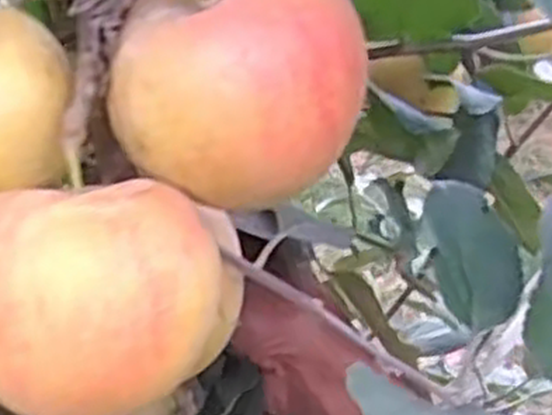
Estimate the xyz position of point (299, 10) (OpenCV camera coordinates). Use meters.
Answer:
(0.006, -0.049, 0.226)

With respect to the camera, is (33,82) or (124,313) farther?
(33,82)

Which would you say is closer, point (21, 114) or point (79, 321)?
point (79, 321)

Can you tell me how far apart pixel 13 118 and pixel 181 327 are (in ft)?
0.234

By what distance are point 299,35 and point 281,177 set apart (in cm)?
3.7

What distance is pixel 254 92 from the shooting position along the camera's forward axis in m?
0.221

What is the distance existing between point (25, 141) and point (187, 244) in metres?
0.054

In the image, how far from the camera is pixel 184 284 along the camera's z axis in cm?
22.2

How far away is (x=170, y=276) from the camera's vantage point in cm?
21.8

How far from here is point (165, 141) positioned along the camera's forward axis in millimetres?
229

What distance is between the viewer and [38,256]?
20.6cm

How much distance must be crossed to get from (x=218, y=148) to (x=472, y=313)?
0.134m

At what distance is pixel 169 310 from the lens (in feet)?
0.717

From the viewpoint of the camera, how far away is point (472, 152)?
17.66 inches

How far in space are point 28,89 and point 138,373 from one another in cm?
8.1

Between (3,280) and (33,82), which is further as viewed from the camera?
(33,82)

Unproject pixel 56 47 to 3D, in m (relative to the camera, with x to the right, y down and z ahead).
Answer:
(-0.062, -0.045, 0.252)

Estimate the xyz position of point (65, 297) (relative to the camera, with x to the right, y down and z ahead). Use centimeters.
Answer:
(-4.8, 2.1, 20.5)

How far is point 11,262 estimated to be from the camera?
20.7cm

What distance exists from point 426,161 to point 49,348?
213 millimetres

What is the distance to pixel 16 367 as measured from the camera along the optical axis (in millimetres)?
211
